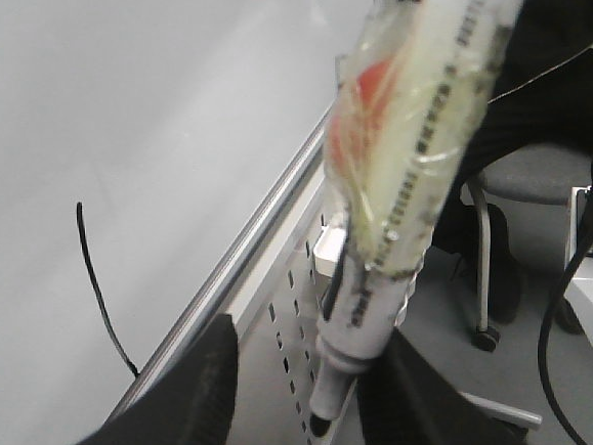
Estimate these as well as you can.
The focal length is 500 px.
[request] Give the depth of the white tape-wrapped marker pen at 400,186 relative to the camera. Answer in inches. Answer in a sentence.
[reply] Seen from the camera, the white tape-wrapped marker pen at 400,186 lies at a depth of 3.2 inches.
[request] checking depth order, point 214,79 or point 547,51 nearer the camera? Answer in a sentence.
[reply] Of point 214,79 and point 547,51, the lower depth value goes to point 214,79.
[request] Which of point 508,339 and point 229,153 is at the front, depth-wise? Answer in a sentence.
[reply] Comparing point 508,339 and point 229,153, the smaller distance from the camera belongs to point 229,153.
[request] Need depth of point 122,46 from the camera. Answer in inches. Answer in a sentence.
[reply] From the viewpoint of this photo, point 122,46 is 9.1 inches away.
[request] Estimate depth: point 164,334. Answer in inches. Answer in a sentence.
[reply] Point 164,334 lies at roughly 11.7 inches from the camera.
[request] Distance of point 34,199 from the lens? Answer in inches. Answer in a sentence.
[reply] Point 34,199 appears at a camera distance of 8.0 inches.
